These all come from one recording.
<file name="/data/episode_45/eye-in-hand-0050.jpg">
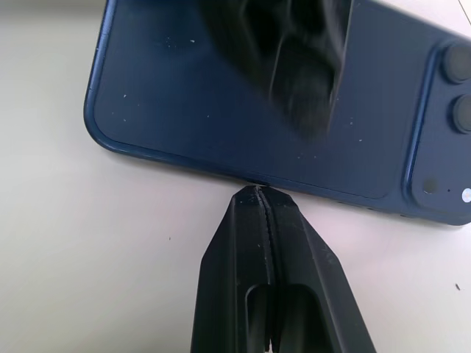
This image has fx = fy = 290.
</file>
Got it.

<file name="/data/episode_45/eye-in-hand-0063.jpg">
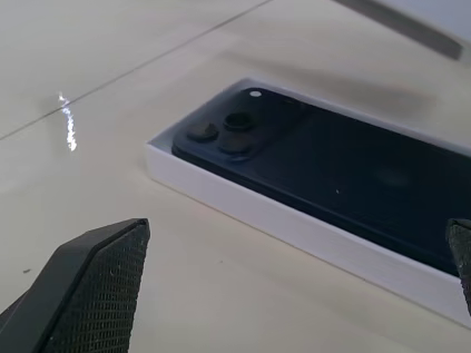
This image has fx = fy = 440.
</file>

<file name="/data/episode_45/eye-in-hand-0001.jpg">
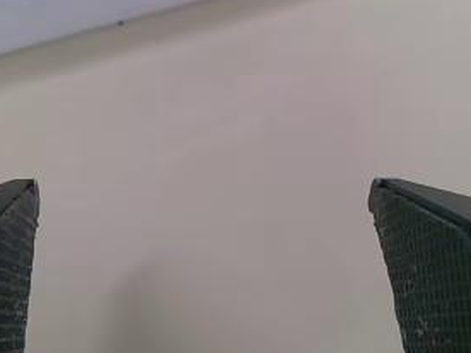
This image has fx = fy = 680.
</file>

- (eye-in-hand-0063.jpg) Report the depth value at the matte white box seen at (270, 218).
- 18.9 centimeters.
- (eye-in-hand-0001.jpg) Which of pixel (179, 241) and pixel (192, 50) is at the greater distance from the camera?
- Pixel (192, 50).
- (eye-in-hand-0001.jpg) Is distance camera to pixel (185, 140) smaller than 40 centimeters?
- Yes.
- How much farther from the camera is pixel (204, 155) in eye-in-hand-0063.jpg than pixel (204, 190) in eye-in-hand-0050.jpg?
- 10.8 centimeters.
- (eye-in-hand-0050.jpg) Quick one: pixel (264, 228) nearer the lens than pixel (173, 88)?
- Yes.
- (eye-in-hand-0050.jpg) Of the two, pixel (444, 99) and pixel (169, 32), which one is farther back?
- Pixel (444, 99).
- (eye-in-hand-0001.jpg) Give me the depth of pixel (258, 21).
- 16.2 centimeters.
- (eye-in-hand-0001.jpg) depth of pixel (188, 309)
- 12.5 centimeters.
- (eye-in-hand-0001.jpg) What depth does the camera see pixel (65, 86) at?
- 14.5 centimeters.
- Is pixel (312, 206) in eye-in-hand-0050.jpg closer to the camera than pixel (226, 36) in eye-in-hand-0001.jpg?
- Yes.
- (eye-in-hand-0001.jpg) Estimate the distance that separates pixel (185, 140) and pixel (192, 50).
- 2.4 centimeters.
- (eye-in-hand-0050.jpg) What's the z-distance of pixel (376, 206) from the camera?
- 10.7 centimeters.
